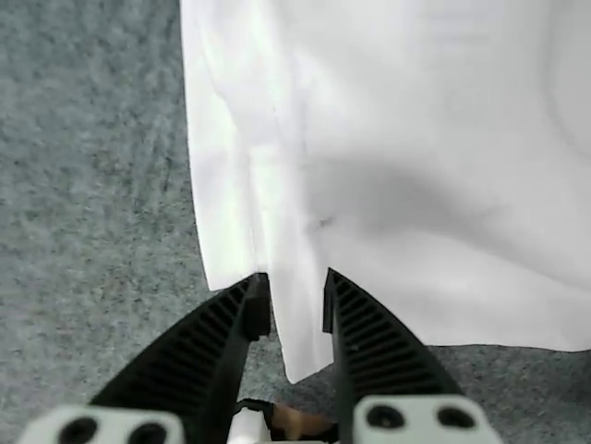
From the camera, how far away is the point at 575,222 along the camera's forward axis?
155mm

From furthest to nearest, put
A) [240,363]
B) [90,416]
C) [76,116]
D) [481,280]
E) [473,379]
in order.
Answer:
[473,379] → [481,280] → [76,116] → [240,363] → [90,416]

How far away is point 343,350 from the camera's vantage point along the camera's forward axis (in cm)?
9.4

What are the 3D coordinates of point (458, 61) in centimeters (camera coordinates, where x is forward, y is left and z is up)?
(12.8, -5.3, 4.8)

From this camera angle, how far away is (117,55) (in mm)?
128

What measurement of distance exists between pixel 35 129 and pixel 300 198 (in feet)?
0.299

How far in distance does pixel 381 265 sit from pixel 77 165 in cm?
11.7

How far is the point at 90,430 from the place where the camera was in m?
0.071

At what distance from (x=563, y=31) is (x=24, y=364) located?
0.244 meters

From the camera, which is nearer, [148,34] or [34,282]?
[148,34]

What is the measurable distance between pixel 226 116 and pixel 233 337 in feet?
0.230

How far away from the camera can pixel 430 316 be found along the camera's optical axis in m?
0.176

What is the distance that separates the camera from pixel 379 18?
0.123 metres

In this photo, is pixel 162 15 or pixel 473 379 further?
pixel 473 379

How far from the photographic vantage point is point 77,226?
0.513 feet

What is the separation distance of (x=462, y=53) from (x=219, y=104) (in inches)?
2.98

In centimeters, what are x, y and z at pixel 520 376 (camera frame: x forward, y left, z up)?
(19.5, -10.9, -7.3)

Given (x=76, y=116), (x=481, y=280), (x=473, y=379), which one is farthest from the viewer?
(x=473, y=379)

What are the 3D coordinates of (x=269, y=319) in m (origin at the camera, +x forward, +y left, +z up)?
(0.125, 0.005, -0.030)

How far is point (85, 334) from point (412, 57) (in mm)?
168

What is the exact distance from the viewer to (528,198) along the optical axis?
15.0cm

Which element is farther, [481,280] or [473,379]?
[473,379]

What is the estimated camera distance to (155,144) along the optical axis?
142mm
